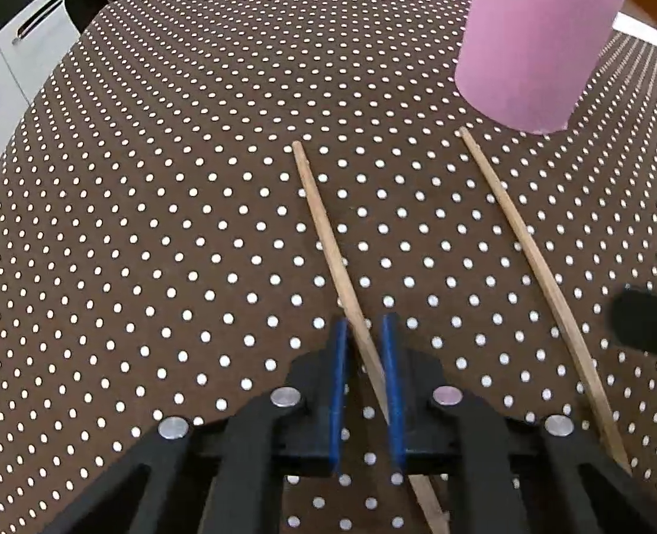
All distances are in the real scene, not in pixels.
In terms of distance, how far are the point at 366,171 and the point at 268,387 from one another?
0.093 meters

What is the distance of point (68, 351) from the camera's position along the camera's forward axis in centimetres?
11.6

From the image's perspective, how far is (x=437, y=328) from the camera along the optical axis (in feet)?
0.389

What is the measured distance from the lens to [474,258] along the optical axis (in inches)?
5.06

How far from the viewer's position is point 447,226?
13.5 centimetres

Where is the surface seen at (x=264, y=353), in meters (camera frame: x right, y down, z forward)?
(-0.021, 0.028, 0.116)

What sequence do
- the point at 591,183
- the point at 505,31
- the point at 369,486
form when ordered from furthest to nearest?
the point at 591,183
the point at 505,31
the point at 369,486

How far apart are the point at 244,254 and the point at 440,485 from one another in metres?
0.104

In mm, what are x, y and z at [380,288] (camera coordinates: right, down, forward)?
(18, 8, 125)

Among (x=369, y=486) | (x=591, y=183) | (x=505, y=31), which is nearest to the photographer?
(x=369, y=486)

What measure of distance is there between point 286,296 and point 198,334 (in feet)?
0.111

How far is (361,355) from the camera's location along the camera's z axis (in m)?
0.114

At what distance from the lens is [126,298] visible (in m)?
0.125

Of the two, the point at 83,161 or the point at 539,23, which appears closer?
the point at 539,23

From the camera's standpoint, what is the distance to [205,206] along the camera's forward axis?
0.466ft

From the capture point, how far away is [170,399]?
110mm

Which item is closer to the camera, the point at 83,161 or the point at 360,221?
the point at 360,221

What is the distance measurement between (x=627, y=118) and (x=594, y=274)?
0.145 metres

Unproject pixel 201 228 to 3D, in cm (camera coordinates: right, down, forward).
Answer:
(-5.0, -1.4, 13.7)

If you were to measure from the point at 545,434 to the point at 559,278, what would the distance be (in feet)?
0.272

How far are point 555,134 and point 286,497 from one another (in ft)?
0.669

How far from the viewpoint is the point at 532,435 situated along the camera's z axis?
6.6cm

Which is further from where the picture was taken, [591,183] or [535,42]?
[591,183]
